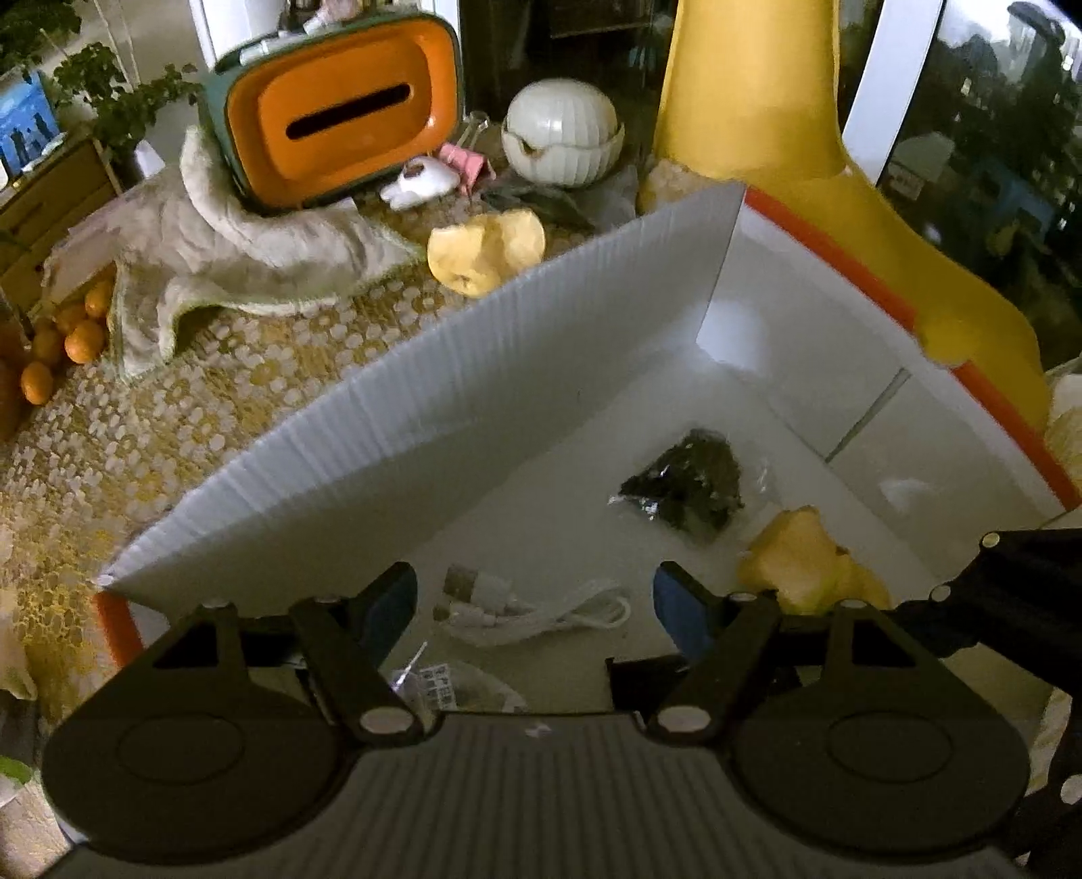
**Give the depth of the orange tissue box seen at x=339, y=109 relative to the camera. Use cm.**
28.8 cm

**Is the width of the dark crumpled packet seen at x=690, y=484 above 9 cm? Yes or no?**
no

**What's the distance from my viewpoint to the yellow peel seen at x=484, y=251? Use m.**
0.258 m

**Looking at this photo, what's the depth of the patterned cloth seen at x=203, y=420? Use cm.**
25.0 cm

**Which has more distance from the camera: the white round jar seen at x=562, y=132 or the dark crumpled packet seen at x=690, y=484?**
the white round jar

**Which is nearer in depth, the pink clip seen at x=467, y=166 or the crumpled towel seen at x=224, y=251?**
the crumpled towel

